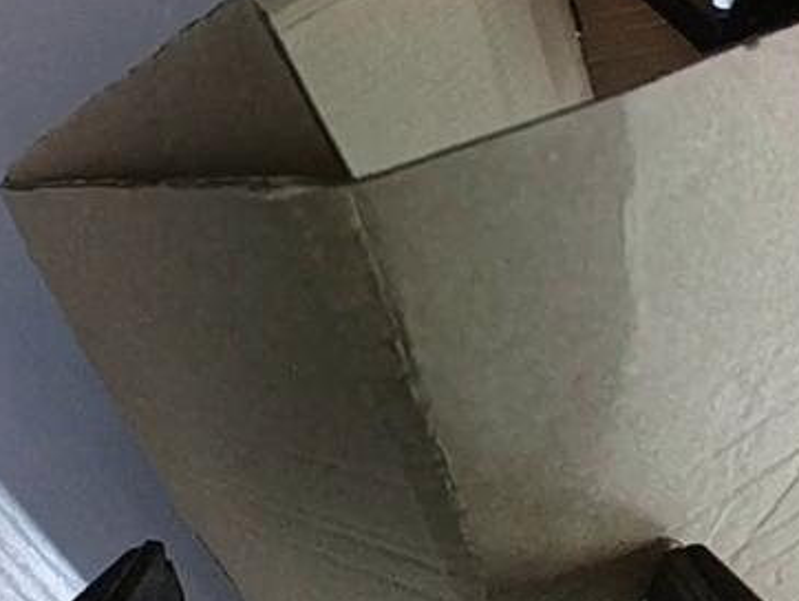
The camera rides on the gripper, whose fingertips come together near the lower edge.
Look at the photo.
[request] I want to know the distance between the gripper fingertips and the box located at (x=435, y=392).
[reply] About 4.3 centimetres
